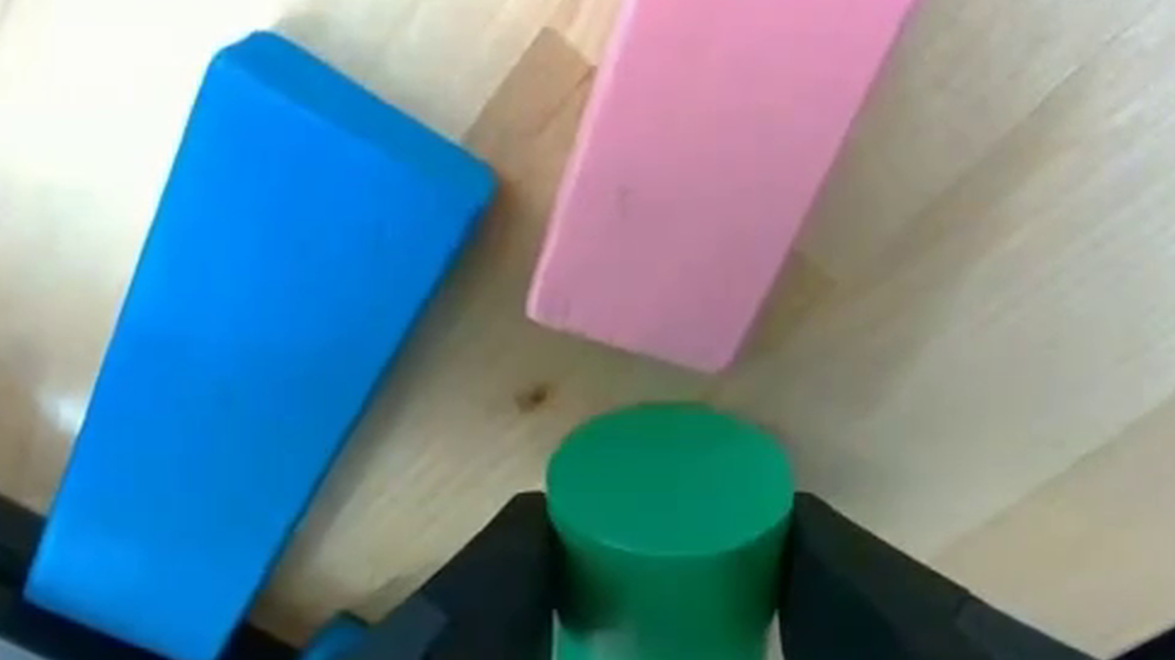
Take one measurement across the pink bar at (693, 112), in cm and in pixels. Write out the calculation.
Real span ~ 2.5 cm
Edge pixels: (604, 67), (824, 179)
Span in the image = sqrt((824 - 604)**2 + (179 - 67)**2) = 247 px
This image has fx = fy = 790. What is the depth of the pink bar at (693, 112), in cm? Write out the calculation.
Distance from the camera = focal length * real span / span in the image = 790 * 2.5 / 247 = 8.0 cm
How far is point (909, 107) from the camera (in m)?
0.089
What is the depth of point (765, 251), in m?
0.083
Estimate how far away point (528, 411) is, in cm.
11.3
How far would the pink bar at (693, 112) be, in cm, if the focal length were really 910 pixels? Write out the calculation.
Distance from the camera = focal length * real span / span in the image = 910 * 2.5 / 247 = 9.2 cm
